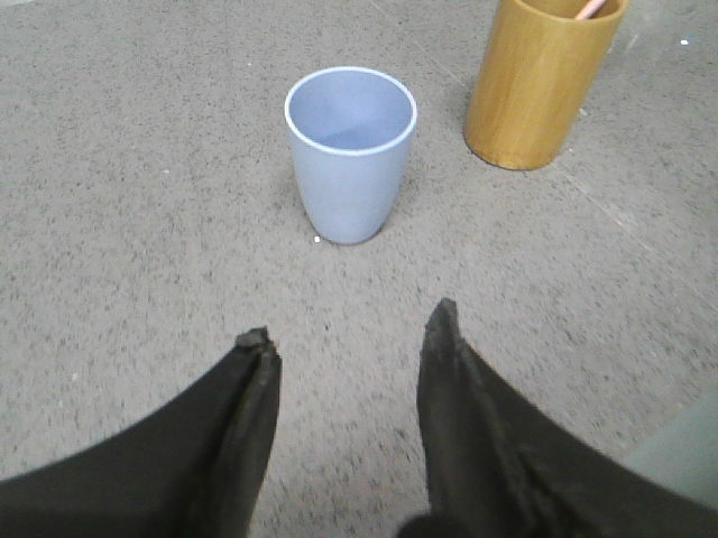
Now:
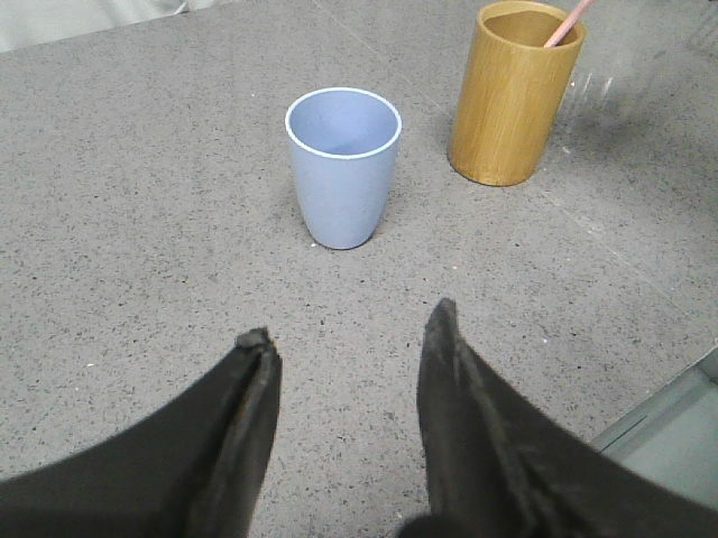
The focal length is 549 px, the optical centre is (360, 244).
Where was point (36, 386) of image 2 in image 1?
[17, 400]
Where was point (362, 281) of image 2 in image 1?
[370, 281]
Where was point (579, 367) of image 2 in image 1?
[606, 377]
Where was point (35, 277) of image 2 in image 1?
[13, 277]
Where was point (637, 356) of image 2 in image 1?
[670, 365]
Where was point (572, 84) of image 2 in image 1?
hidden
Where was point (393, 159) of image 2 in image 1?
[405, 151]
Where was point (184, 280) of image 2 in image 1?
[176, 280]
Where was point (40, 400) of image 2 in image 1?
[22, 417]
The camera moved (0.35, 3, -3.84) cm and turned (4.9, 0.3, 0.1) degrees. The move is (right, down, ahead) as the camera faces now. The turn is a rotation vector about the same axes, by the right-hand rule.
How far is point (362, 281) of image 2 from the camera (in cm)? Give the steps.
In image 1: (370, 281)
Lens distortion: small
Without the rotation = (370, 281) rotated by (-4.9, -0.3, -0.1) degrees = (367, 329)
Parallax in y = 329 − 281 = 48 px
Pixels from centre = 329 − 244 = 85 px
Depth = (focal length × move down − pixels from centre × move ahead) ÷ parallax = (549 × 3 − 85 × (-3.84)) ÷ 48 = (1647 − (-326.4)) ÷ 48 = 1973.4 ÷ 48 = 41.1 cm
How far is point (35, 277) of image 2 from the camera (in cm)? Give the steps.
In image 1: (13, 277)
Lens distortion: small
Without the rotation = (13, 277) rotated by (-4.9, -0.3, -0.1) degrees = (6, 325)
Parallax in y = 325 − 277 = 48 px
Pixels from centre = 325 − 244 = 81 px
Depth = (focal length × move down − pixels from centre × move ahead) ÷ parallax = (549 × 3 − 81 × (-3.84)) ÷ 48 = (1647 − (-311.04)) ÷ 48 = 1958.04 ÷ 48 = 40.8 cm
